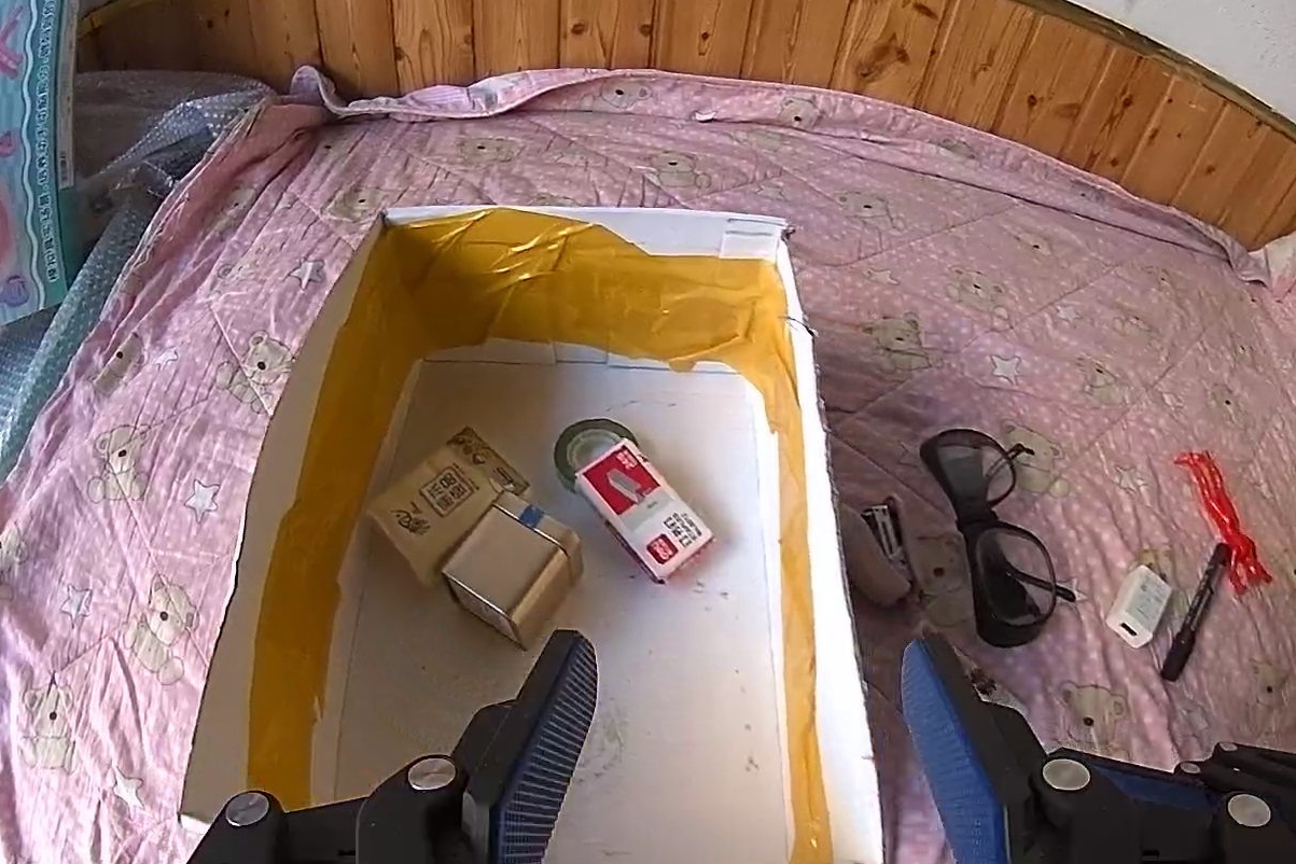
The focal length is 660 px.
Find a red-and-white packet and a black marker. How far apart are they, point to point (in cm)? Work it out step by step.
Red-and-white packet: at (625, 488), depth ~ 33.9 cm
Black marker: at (1175, 658), depth ~ 34.7 cm
Gap across the image ~ 35.3 cm
Depth gap = 34.7 - 33.9 = 0.8 cm
Straight-line distance = sqrt(gap across the image**2 + depth gap**2) = sqrt(35.3**2 + 0.8**2) = 35.3 cm
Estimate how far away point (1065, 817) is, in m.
0.07
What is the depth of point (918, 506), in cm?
39.2
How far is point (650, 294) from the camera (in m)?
0.37
